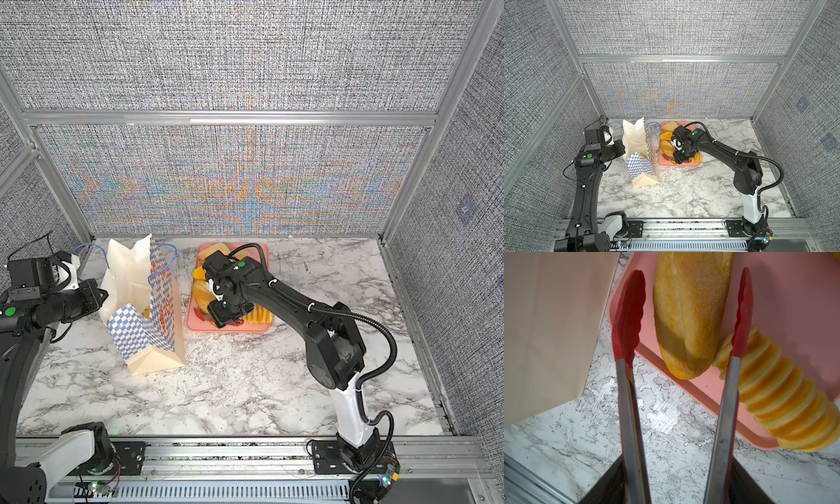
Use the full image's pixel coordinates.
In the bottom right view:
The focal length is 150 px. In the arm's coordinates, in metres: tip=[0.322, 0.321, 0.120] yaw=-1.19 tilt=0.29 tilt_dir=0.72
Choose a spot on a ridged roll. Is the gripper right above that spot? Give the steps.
Ridged roll: pixel (785, 398)
Where the gripper would land: (683, 401)
Gap right in the image: about 0.097 m
Gap up in the image: about 0.022 m
Image right, in the arm's axes = (cos(yaw), sin(yaw)) = (cos(-1.19), sin(-1.19)) = (0.372, -0.928)
Image up, in the arm's axes = (-sin(yaw), cos(yaw)) = (0.928, 0.372)
Move = gap right * image right + gap up * image up = 0.097 * (0.372, -0.928) + 0.022 * (0.928, 0.372) = (0.056, -0.082) m
Target = tip + move = (0.322, 0.321) + (0.056, -0.082) = (0.378, 0.239) m
Length of the move = sqrt(0.056^2 + (-0.082)^2) = 0.099 m
Lined up (within 0.02 m)? 0.099 >= 0.02, so no
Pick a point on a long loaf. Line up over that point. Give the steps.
Long loaf: pixel (689, 308)
Where the gripper would land: (683, 401)
Gap right in the image: about 0.007 m
Gap up in the image: about 0.096 m
Image right, in the arm's axes = (cos(yaw), sin(yaw)) = (cos(-1.19), sin(-1.19)) = (0.372, -0.928)
Image up, in the arm's axes = (-sin(yaw), cos(yaw)) = (0.928, 0.372)
Move = gap right * image right + gap up * image up = 0.007 * (0.372, -0.928) + 0.096 * (0.928, 0.372) = (0.092, 0.029) m
Target = tip + move = (0.322, 0.321) + (0.092, 0.029) = (0.414, 0.350) m
Length of the move = sqrt(0.092^2 + 0.029^2) = 0.096 m
Lined up before moving (within 0.02 m)? 0.096 >= 0.02, so no
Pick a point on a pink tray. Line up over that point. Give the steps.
Pink tray: pixel (801, 308)
Where the gripper would land: (683, 401)
Gap right in the image: about 0.127 m
Gap up in the image: about 0.105 m
Image right, in the arm's axes = (cos(yaw), sin(yaw)) = (cos(-1.19), sin(-1.19)) = (0.372, -0.928)
Image up, in the arm's axes = (-sin(yaw), cos(yaw)) = (0.928, 0.372)
Move = gap right * image right + gap up * image up = 0.127 * (0.372, -0.928) + 0.105 * (0.928, 0.372) = (0.145, -0.079) m
Target = tip + move = (0.322, 0.321) + (0.145, -0.079) = (0.467, 0.242) m
Length of the move = sqrt(0.145^2 + (-0.079)^2) = 0.165 m
Lined up before moving (within 0.02 m)? 0.165 >= 0.02, so no
